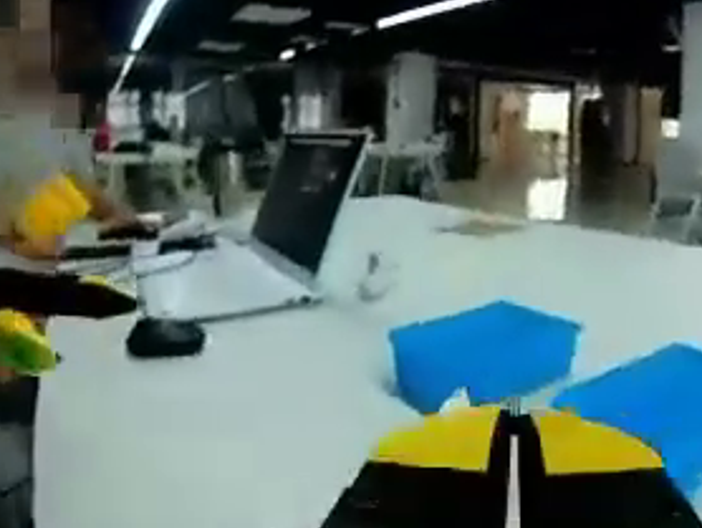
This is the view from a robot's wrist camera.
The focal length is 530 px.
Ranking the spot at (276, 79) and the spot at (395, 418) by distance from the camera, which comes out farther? the spot at (276, 79)
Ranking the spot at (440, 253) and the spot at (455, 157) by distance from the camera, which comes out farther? the spot at (455, 157)
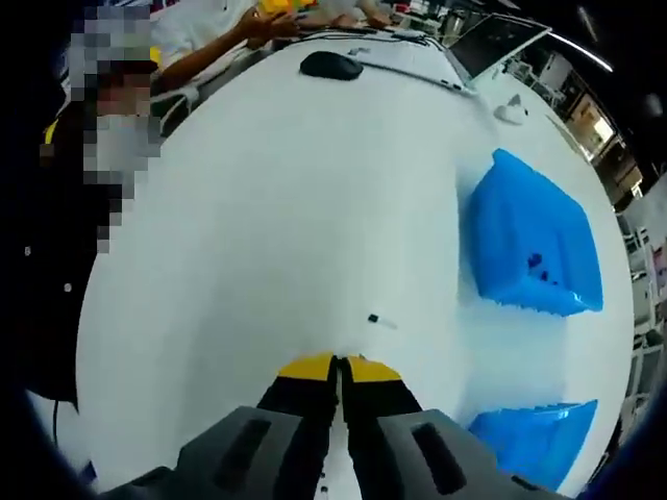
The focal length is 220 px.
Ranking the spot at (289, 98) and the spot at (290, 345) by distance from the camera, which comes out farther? the spot at (289, 98)
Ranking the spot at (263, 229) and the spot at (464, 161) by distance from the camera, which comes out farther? the spot at (464, 161)
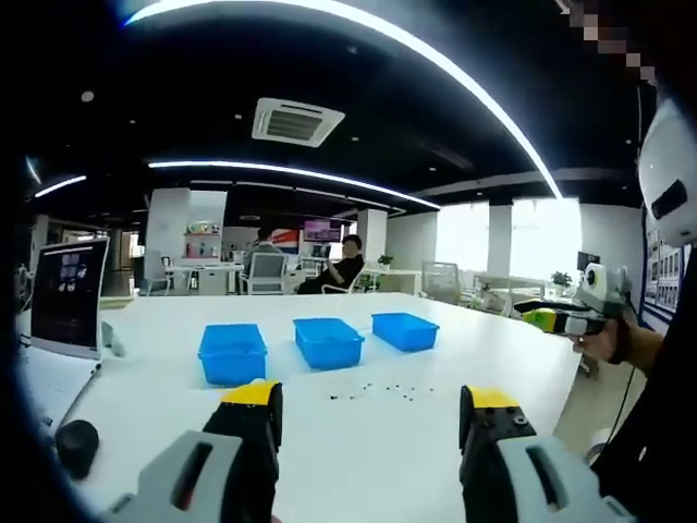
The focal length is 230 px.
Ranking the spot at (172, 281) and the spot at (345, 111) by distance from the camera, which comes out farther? the spot at (172, 281)
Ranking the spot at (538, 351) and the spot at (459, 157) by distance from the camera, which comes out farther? the spot at (459, 157)
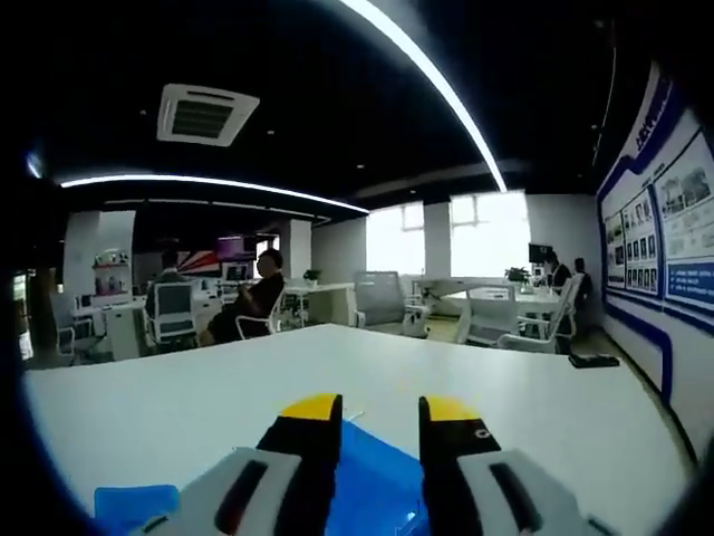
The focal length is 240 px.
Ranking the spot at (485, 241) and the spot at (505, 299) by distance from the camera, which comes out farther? the spot at (485, 241)
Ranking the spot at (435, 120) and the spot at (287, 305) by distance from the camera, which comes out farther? the spot at (287, 305)
